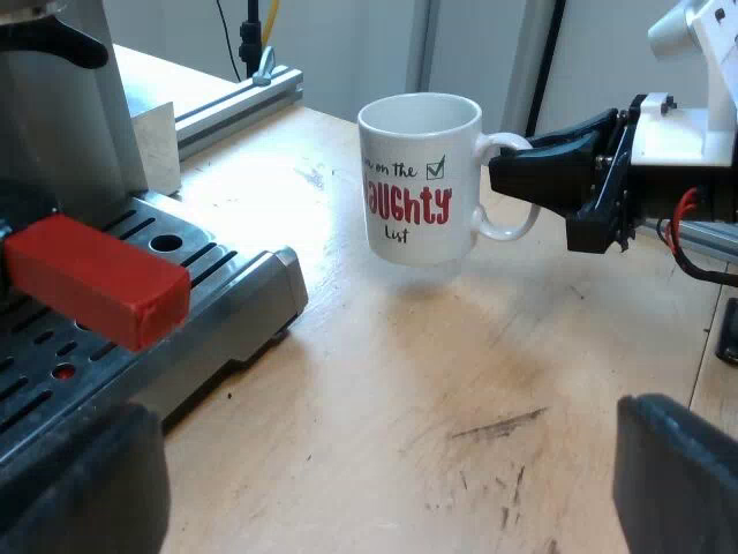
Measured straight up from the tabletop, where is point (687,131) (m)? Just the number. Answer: 0.159
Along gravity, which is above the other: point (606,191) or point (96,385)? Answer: point (606,191)
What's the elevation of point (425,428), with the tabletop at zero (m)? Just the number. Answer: 0.000
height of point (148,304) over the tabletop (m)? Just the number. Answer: 0.193
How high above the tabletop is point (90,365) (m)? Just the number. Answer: 0.056
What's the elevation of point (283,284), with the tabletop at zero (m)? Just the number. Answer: 0.042
